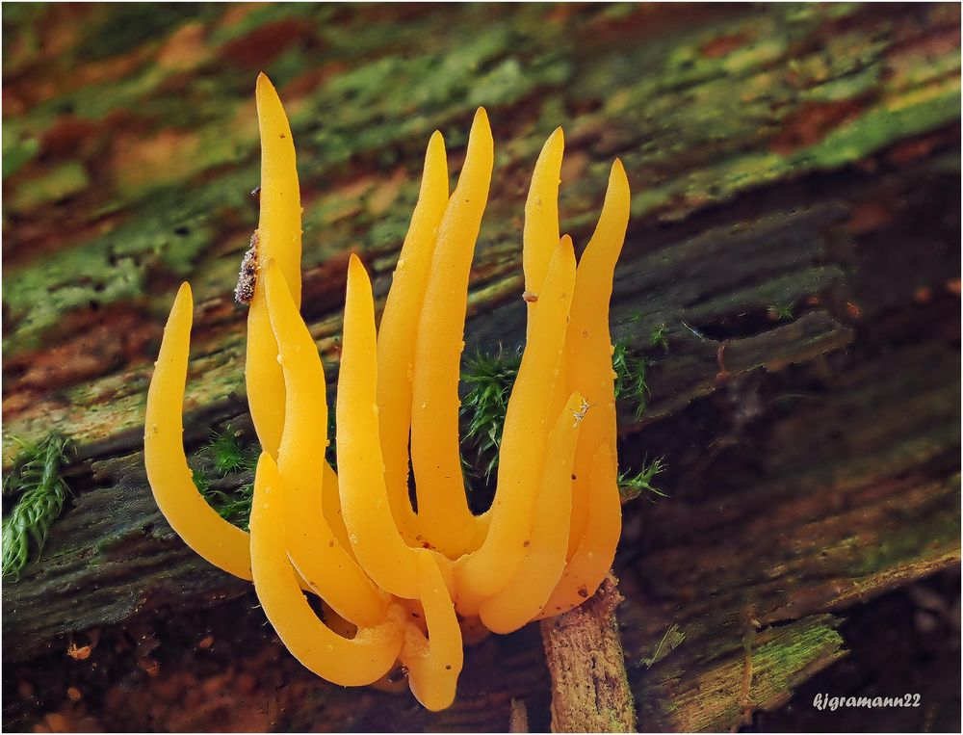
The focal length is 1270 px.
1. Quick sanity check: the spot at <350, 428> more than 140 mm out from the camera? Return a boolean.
False
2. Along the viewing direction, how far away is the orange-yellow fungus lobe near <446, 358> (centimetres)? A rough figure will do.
7 cm or so.
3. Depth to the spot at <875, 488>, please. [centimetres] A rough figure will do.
I'd say 8 cm.
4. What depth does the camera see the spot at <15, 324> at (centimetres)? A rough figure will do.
Estimated at 9 cm.
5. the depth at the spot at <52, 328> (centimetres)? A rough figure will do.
Looks like 9 cm.
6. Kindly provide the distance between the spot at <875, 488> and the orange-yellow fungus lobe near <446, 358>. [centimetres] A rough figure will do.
3 cm
